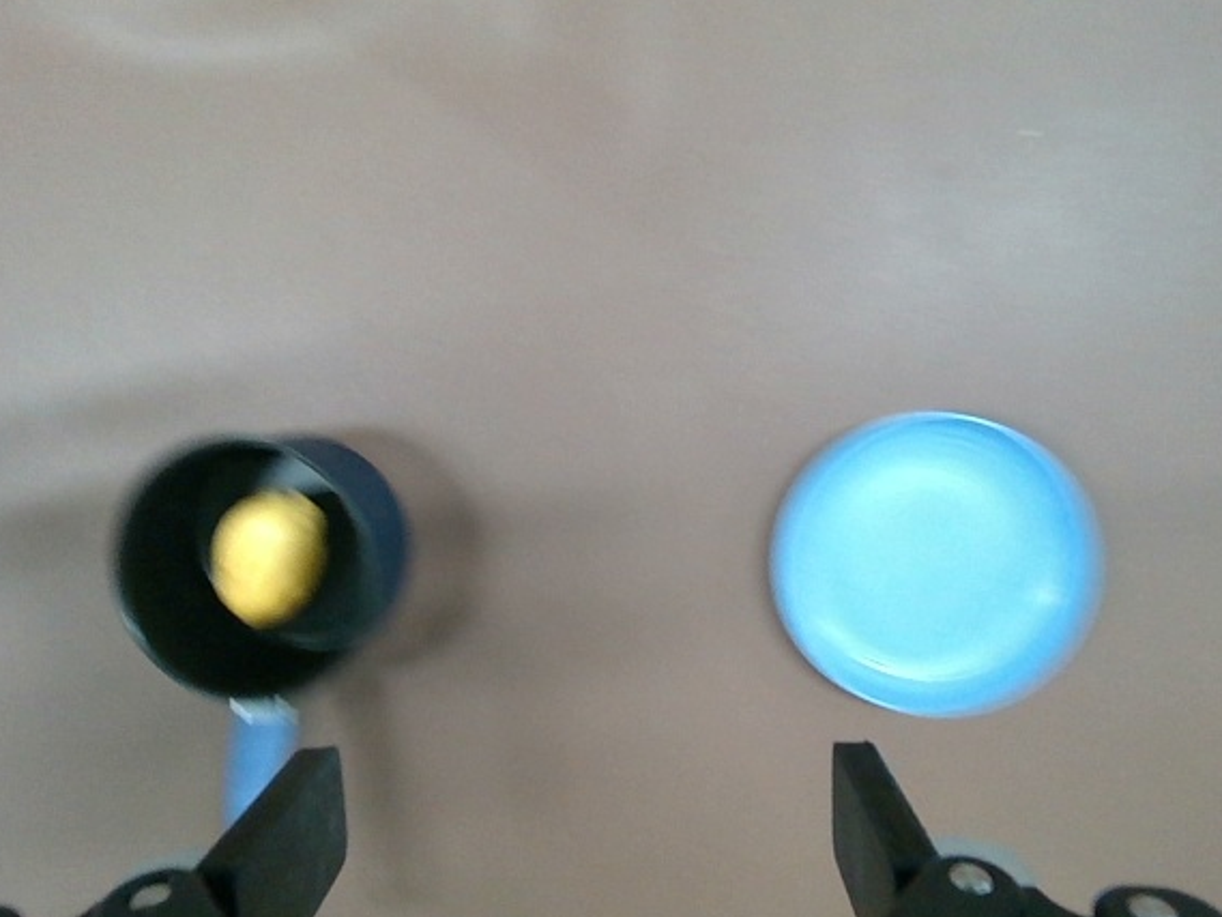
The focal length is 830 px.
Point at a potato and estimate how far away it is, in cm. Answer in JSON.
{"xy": [267, 559], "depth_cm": 54.5}
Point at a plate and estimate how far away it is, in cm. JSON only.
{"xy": [939, 563], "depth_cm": 54.7}
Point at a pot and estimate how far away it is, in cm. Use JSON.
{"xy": [166, 578], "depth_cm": 56.3}
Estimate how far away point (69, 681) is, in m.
0.62
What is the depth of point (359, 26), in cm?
55.0
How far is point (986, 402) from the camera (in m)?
0.54
